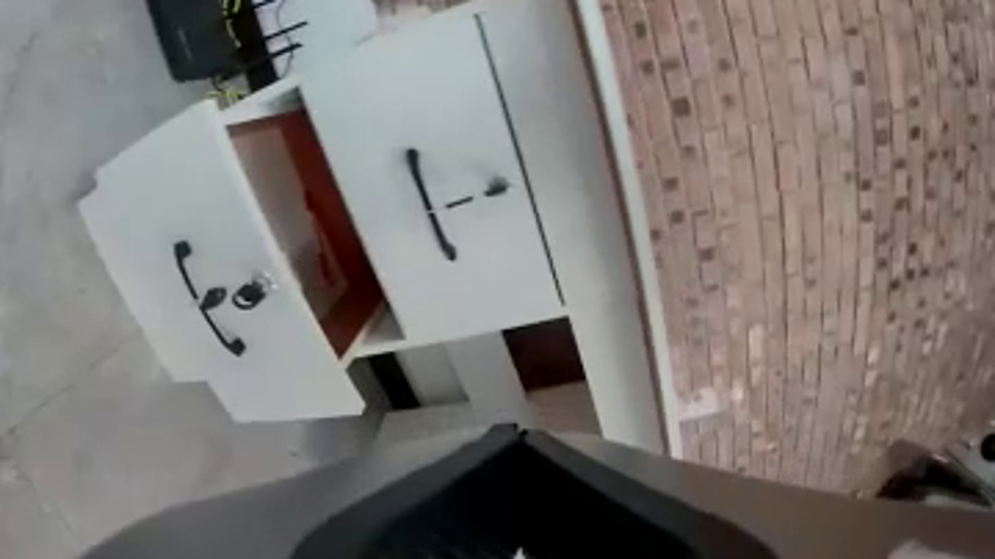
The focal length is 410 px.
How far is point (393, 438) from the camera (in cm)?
100.8
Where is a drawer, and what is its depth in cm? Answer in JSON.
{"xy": [410, 114], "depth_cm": 36.2}
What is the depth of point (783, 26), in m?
0.804
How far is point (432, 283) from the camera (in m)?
0.422
